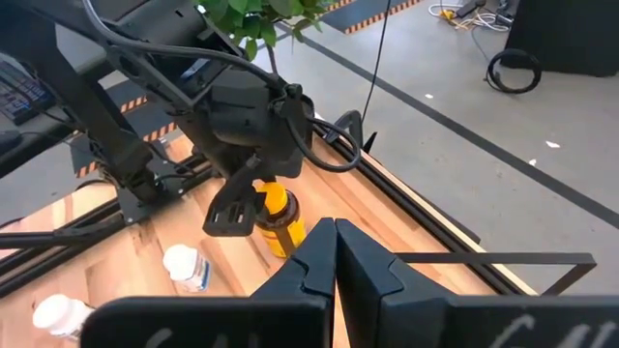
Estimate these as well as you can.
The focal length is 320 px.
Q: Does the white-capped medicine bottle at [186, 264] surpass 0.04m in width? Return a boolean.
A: True
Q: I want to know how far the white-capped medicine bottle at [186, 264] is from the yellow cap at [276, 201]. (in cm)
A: 17.0cm.
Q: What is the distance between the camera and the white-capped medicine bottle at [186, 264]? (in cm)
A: 46.3cm.
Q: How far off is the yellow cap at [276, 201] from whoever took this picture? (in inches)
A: 16.9in.
